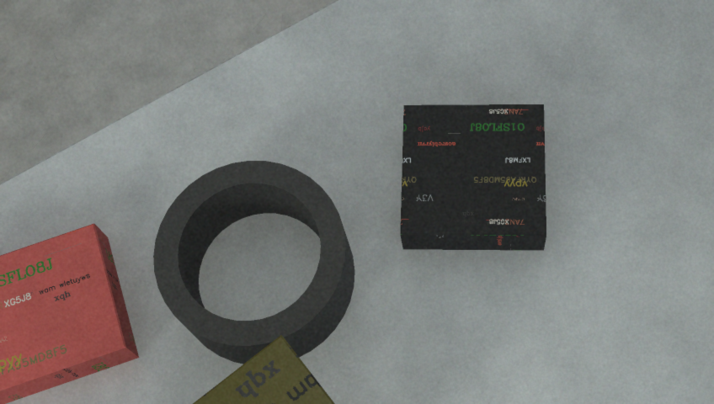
From the box at [473, 178] to the spot at pixel [477, 245] it is 3.7 cm.
The spot at pixel [460, 199] appears at a camera distance of 61.2 cm.
The depth of the spot at pixel [452, 112] is 63.1 cm.
The spot at pixel [311, 305] lies at roughly 57.8 cm from the camera.
